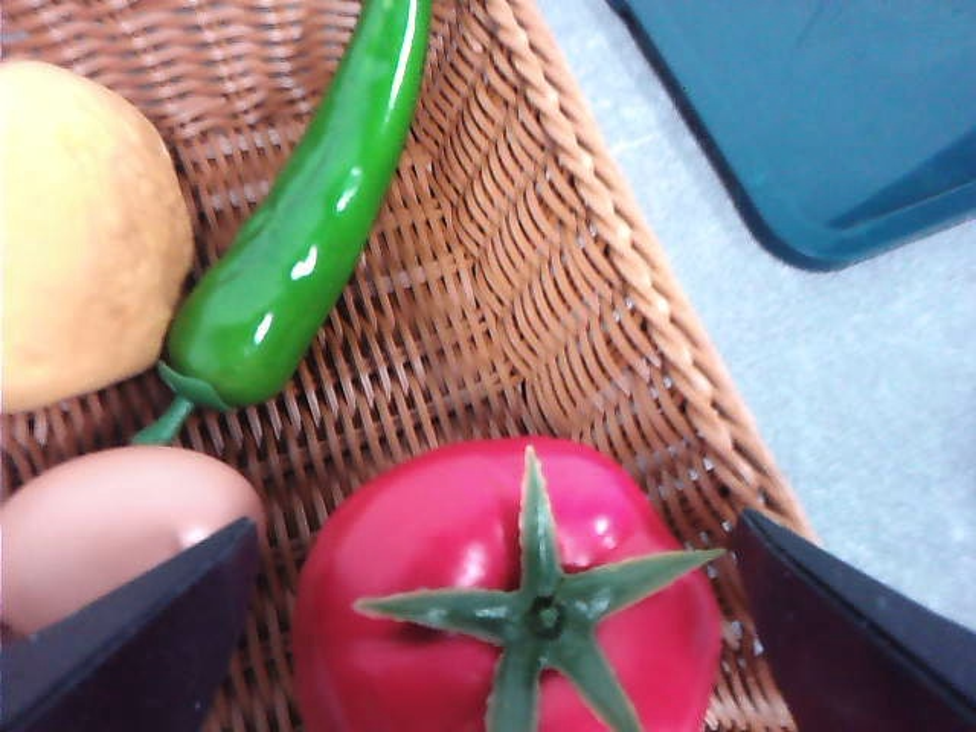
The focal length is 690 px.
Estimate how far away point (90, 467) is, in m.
0.151
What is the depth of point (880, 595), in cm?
9.0
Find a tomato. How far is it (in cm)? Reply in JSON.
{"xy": [510, 590], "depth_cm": 12.0}
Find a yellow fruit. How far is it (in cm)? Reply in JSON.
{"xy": [77, 231], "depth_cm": 15.8}
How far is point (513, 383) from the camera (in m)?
0.208
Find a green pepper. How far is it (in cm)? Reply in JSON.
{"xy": [305, 231], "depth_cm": 18.7}
